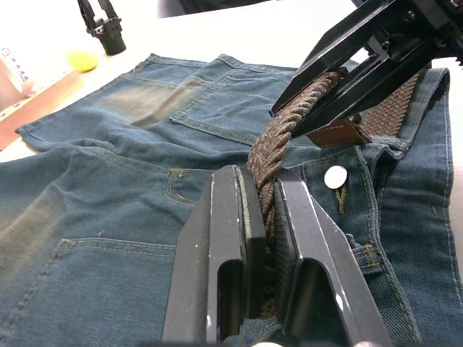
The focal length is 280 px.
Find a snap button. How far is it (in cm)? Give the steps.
Pixel: (336, 173)
Edges: (335, 165), (335, 189)
Size in the image = 189 - 165 = 24 px
True size ≈ 1.8 cm
Distance from the camera = focal length × true size / size in the image = 280 × 1.8 / 24 = 21.0 cm
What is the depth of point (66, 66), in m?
0.574
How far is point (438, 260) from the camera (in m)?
0.164
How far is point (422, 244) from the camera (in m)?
0.173
